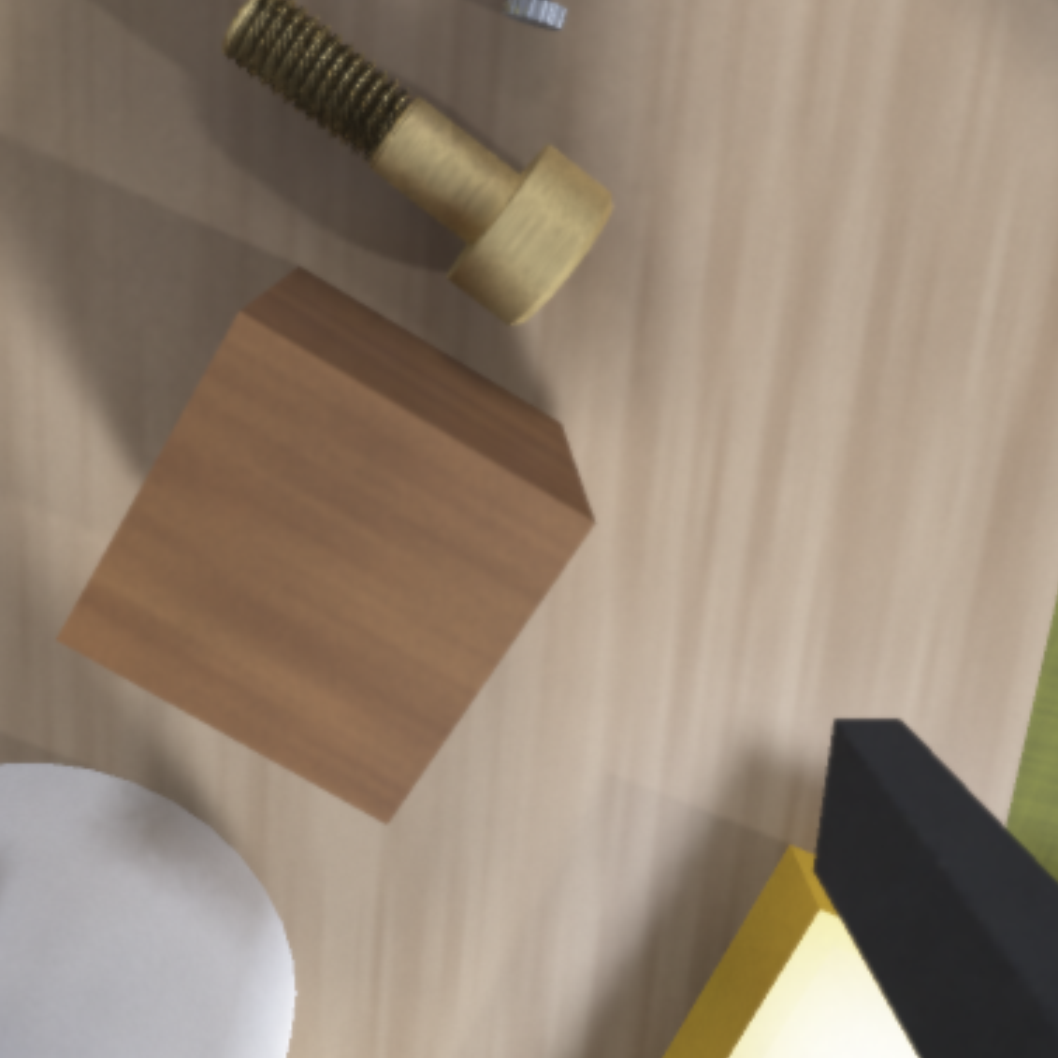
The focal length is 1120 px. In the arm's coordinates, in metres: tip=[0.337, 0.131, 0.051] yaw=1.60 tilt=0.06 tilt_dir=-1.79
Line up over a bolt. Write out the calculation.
Bolt: pixel (430, 158)
Where the gripper would land: (404, 632)
Error right in the picture ~ 0.002 m
Error up in the picture ~ 0.064 m
Picture right, in the arm's axes = (cos(yaw), sin(yaw)) = (cos(1.60), sin(1.60)) = (-0.029, 1.000)
Picture up, in the arm's axes = (-sin(yaw), cos(yaw)) = (-1.000, -0.029)
Move = error right * picture right + error up * picture up = 0.002 * (-0.029, 1.000) + 0.064 * (-1.000, -0.029) = (-0.064, 0.000) m
Goal = tip + move = (0.337, 0.131) + (-0.064, 0.000) = (0.273, 0.131) m
Distance to move = sqrt((-0.064)**2 + 0.000**2) = 0.064 m
Lined up already (within 0.02 m)? 0.064 >= 0.02, so no
